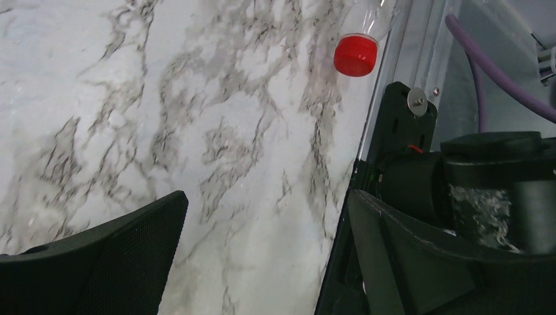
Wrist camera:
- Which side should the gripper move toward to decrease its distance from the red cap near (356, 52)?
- Right
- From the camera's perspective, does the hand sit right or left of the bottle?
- Left
